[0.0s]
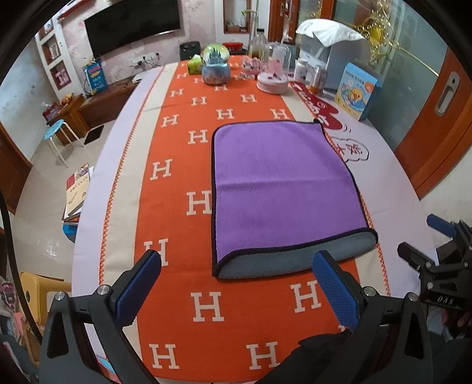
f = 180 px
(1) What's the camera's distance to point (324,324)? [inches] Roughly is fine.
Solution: 8 in
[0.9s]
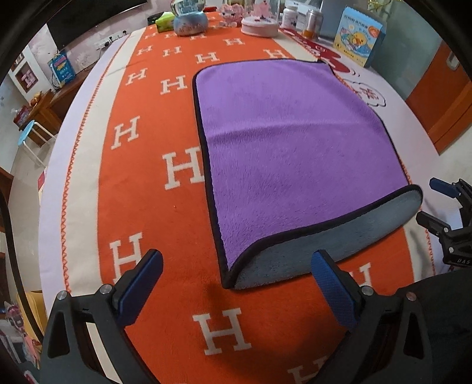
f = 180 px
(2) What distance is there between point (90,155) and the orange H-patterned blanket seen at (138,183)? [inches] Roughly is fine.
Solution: 5 in
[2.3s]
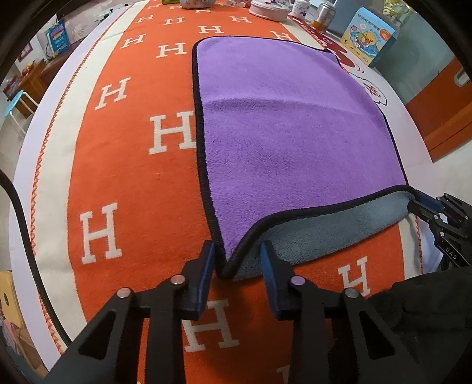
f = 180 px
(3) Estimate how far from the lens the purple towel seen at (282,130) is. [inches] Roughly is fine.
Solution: 7 in
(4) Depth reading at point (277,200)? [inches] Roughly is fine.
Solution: 6 in
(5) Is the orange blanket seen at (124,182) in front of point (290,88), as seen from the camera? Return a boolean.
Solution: true
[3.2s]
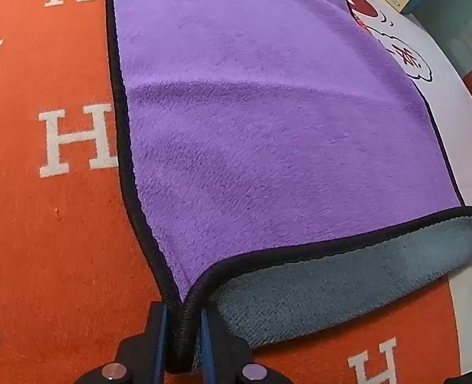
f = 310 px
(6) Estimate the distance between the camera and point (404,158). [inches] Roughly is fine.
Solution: 9 in
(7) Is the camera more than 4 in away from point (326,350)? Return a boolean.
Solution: true
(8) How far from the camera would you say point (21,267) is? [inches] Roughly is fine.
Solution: 5 in
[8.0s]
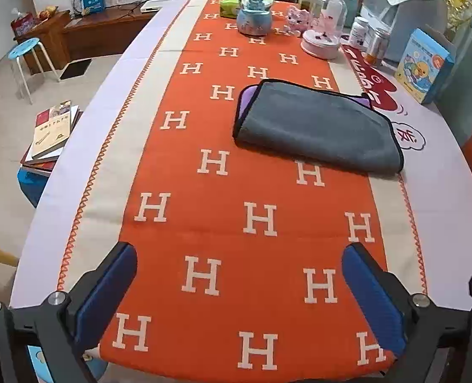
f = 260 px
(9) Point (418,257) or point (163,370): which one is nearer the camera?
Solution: point (163,370)
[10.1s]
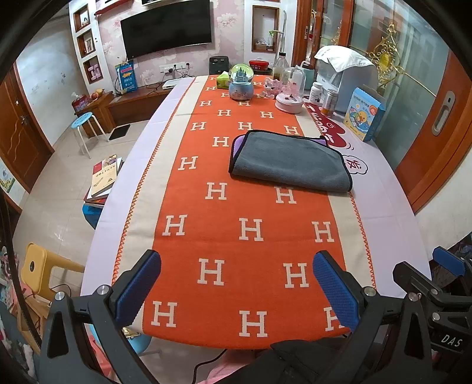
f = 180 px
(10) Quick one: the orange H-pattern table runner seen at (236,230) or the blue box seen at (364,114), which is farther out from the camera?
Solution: the blue box
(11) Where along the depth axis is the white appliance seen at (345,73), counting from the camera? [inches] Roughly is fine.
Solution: 19 in
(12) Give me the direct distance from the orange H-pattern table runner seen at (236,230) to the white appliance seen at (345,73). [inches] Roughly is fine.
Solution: 28 in
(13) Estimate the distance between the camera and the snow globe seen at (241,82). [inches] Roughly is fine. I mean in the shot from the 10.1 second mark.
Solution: 24 in
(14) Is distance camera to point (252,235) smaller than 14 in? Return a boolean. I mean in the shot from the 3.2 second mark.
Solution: true
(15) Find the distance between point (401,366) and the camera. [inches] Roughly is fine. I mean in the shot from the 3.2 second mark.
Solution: 7 in
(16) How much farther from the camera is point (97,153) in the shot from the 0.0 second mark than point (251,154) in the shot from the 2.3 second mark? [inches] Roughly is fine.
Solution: 51 in
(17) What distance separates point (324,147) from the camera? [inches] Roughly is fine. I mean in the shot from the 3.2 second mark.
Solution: 8 in
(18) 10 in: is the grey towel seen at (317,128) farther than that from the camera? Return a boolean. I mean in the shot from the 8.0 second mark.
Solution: true
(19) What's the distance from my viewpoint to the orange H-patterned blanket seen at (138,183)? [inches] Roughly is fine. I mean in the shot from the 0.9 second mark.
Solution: 7 in
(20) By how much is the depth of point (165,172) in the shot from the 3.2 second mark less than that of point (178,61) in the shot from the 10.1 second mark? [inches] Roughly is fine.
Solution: 60 in
